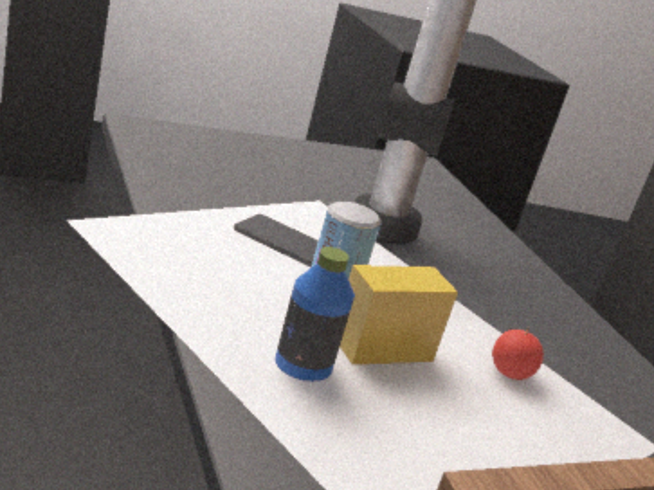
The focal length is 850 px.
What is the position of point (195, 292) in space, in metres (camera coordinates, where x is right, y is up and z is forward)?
(-0.151, -0.055, 0.995)

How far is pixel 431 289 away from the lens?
0.932 m

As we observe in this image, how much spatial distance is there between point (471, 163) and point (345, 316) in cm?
163.9

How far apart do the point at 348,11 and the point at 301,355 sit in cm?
184.5

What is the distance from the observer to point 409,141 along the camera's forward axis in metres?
1.212

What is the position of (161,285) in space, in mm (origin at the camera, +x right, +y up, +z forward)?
(-189, -47, 991)

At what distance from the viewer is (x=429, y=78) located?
1.183 meters

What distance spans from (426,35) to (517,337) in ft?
1.506

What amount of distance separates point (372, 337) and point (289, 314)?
0.105 m

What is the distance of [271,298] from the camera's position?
40.39 inches

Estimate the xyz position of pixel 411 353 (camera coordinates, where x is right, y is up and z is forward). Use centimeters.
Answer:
(9.6, -12.5, 96.1)

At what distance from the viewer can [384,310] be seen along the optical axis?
2.996 feet

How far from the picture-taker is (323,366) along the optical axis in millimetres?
885

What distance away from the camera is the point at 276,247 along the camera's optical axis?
1.140 metres

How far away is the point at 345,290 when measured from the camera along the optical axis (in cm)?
85.9

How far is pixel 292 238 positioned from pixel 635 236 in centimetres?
188.8

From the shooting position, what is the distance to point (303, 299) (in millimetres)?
854
